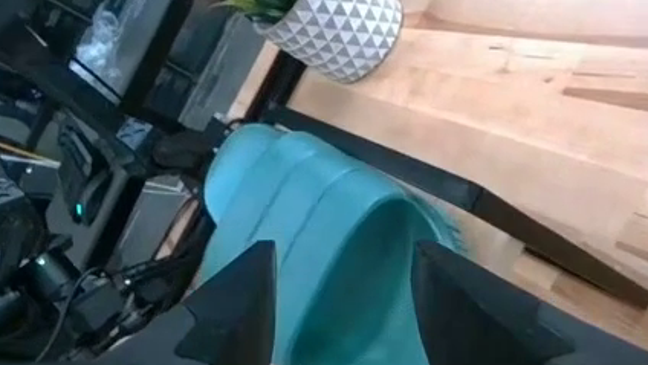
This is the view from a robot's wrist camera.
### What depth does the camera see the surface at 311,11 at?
about 52.7 centimeters

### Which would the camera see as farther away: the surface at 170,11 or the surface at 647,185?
the surface at 170,11

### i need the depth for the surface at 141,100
about 102.3 centimeters

